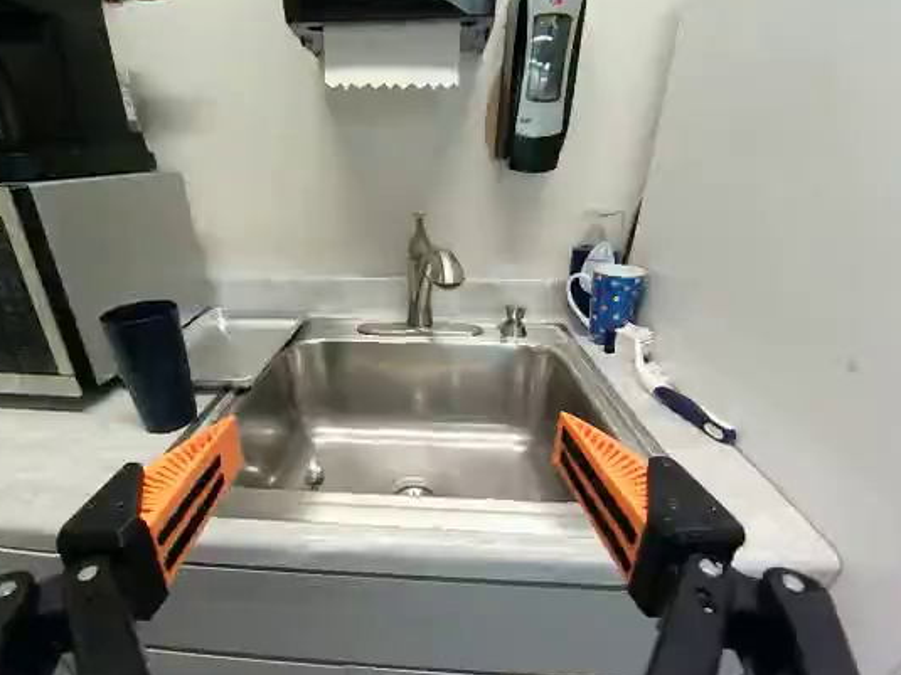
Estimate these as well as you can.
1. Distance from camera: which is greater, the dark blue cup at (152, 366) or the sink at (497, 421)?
The sink.
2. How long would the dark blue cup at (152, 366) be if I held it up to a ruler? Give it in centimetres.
About 18.6 cm.
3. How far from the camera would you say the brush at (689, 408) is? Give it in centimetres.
About 55.1 cm.
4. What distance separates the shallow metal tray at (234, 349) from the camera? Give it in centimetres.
About 78.1 cm.
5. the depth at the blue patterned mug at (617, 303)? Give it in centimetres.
About 73.0 cm.
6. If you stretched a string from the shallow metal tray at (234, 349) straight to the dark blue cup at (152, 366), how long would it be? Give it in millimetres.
About 264 mm.
